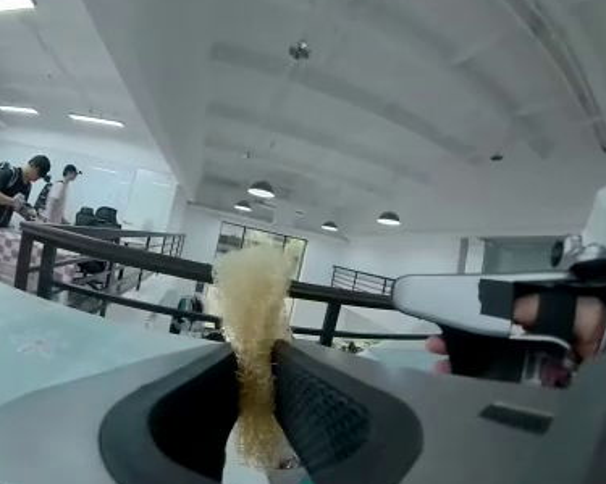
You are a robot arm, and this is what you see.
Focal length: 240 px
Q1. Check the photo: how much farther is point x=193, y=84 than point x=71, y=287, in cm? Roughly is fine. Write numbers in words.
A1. one hundred seventy-three centimetres

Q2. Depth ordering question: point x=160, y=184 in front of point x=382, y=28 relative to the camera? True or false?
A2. false

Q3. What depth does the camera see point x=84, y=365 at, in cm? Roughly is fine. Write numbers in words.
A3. forty-one centimetres

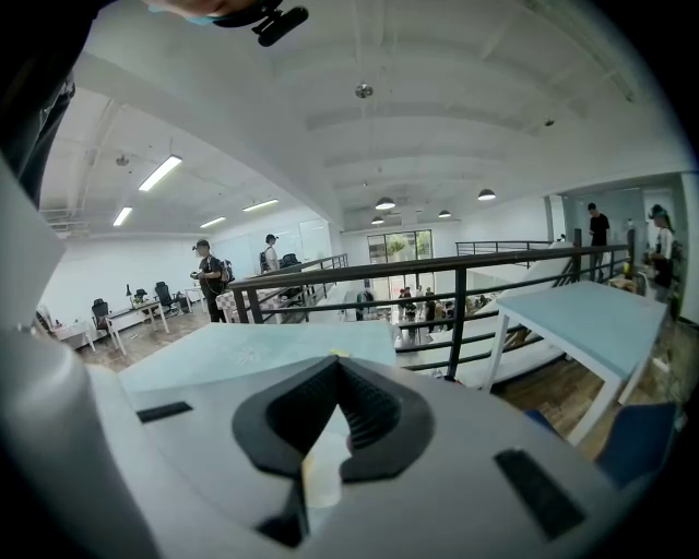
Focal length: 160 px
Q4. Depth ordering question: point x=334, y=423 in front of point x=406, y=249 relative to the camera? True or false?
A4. true

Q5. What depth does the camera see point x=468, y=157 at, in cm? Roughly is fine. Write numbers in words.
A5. three hundred twenty-four centimetres

